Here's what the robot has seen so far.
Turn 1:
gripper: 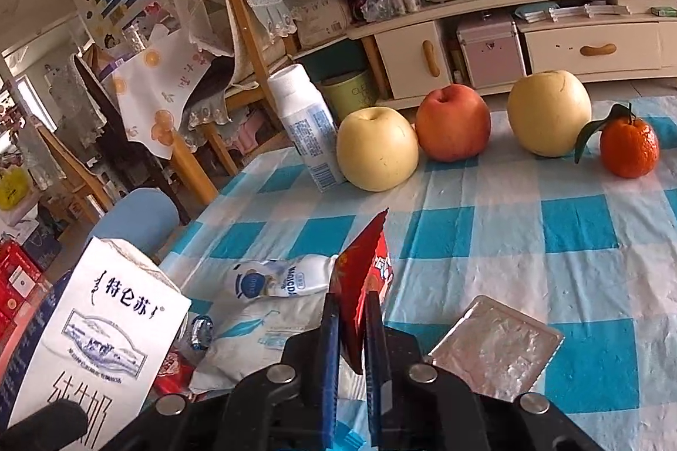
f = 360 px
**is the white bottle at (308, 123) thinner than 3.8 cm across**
nope

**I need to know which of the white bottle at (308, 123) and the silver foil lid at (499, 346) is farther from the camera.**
the white bottle

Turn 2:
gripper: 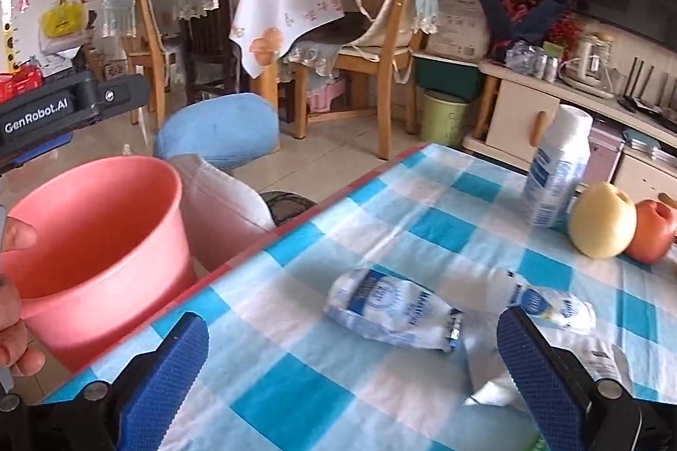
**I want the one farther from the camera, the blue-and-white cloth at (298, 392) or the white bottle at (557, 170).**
the white bottle

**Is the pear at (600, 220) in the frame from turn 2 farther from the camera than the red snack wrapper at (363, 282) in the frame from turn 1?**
yep

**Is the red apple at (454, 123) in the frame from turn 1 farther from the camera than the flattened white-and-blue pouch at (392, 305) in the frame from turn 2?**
yep

